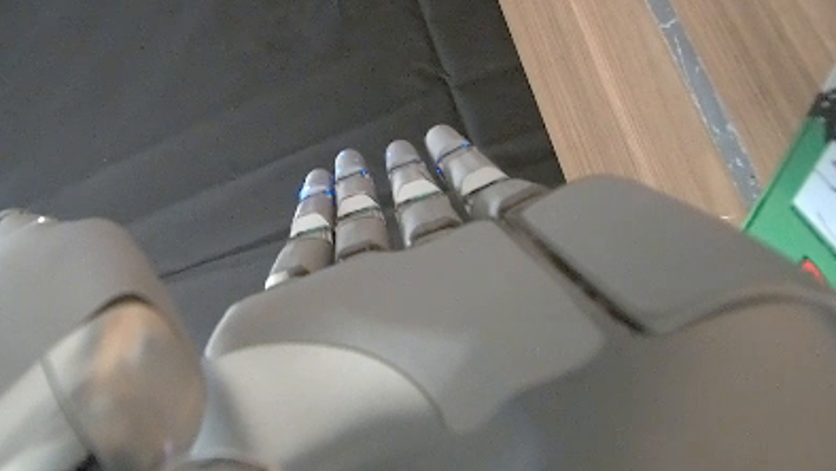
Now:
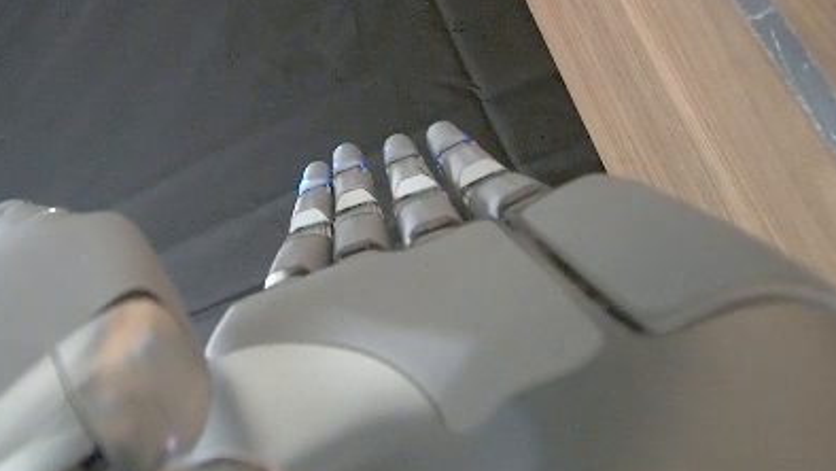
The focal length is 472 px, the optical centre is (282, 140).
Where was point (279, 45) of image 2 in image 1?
[265, 24]
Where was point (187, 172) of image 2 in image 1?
[173, 141]
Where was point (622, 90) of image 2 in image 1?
[570, 83]
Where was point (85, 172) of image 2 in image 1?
[74, 136]
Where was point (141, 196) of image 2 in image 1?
[127, 161]
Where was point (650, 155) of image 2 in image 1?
[589, 143]
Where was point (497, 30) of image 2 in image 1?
[468, 22]
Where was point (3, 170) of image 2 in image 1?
out of view
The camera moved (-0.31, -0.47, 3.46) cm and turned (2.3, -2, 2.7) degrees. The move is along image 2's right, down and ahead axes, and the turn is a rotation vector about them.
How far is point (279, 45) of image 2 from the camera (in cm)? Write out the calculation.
Match in image 1: (265, 24)
Lens distortion: small, but non-square pixels can throw off triangulation
Estimated depth ≈ 61.2 cm
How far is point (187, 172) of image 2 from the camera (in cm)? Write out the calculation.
Match in image 1: (173, 141)
Lens distortion: small
Corrected for the turn = (173, 141) rotated by (-2.3, 2, -2.7) degrees = (191, 165)
Parallax in y = 165 − 172 = -7 px, too small to triangulate
Estimated depth ≈ 60.8 cm
